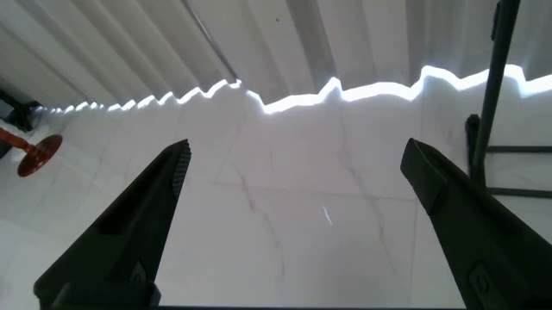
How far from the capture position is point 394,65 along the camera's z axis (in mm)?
1029

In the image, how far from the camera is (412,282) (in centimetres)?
71.7

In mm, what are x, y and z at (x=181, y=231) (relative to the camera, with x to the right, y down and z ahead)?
(-359, 297, 1103)

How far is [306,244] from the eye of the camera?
0.881 metres

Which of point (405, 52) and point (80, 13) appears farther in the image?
point (80, 13)

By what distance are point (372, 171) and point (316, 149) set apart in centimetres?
22.7

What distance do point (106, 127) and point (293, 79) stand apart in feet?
4.412

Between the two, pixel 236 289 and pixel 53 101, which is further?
pixel 53 101

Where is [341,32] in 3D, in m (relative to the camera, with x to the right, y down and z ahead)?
(0.254, -0.453, 1.017)

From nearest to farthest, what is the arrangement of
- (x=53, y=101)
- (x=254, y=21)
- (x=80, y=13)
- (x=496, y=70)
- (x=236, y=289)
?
(x=496, y=70) → (x=236, y=289) → (x=254, y=21) → (x=80, y=13) → (x=53, y=101)

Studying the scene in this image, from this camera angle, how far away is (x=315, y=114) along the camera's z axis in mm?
1173

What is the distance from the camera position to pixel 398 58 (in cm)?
100.6

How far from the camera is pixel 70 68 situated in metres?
1.815

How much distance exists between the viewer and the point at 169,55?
147.9cm

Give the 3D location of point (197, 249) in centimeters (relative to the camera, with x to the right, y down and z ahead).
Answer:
(-27.7, 34.3, 102.6)

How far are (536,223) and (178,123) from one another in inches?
58.55

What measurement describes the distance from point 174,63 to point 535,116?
60.52 inches

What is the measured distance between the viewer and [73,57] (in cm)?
169.5

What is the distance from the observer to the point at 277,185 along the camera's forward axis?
41.32 inches

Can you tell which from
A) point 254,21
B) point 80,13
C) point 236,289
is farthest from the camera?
point 80,13

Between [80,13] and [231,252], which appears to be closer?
[231,252]

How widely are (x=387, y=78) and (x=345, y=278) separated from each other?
751 millimetres

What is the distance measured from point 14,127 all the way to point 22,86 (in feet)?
1.275
